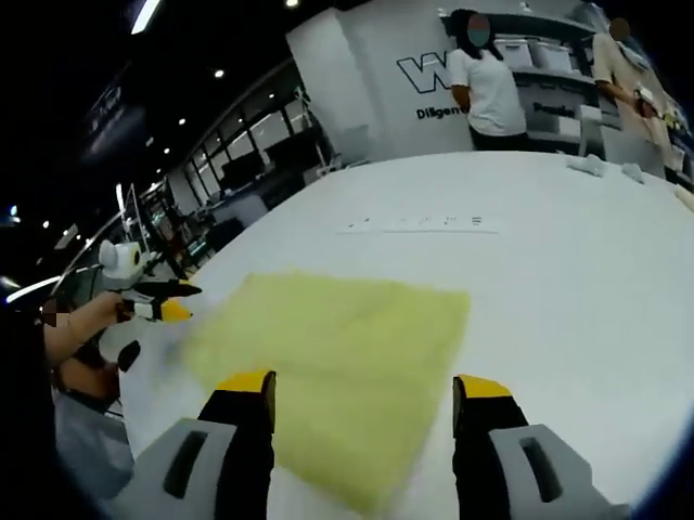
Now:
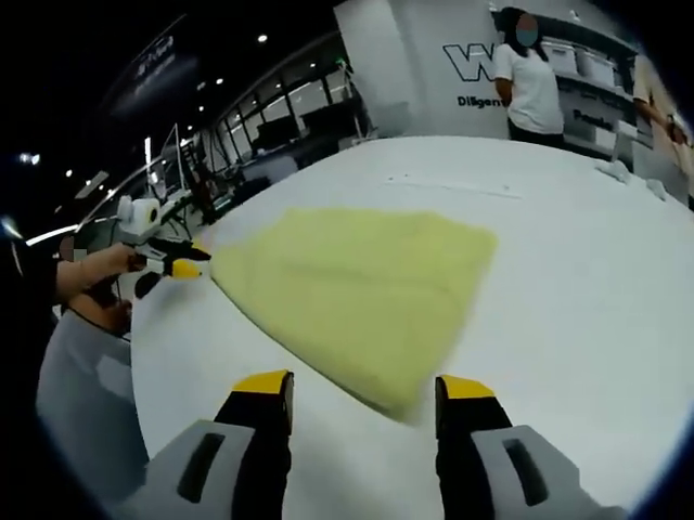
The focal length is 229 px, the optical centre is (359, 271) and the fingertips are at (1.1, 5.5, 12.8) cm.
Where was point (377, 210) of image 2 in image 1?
[337, 275]
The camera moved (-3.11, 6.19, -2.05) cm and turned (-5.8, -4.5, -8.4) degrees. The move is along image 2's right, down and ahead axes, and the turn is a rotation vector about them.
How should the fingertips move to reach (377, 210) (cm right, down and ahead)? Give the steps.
Same point in image 1: (337, 275)
Lens distortion: small
Corrected for the turn = (337, 275) rotated by (5.8, 4.5, 8.4) degrees = (356, 250)
Parallax in y = 250 - 210 = 40 px
Pixels from centre = 250 - 271 = -21 px
Depth = (focal length * move down - pixels from centre * move ahead) / parallax = (229 * 6.19 - (-21) * (-2.05)) / 40 = (1417.51 - 43.05) / 40 = 1374.46 / 40 = 34.4 cm
Right of the camera ~ 2.8 cm
Down from the camera ~ -9.4 cm
Offset = (right, down, depth) - fingertips = (2.8, -9.4, 34.4) - (1.1, 5.5, 12.8) = (1.7, -14.9, 21.6) cm
Between the fingers? no
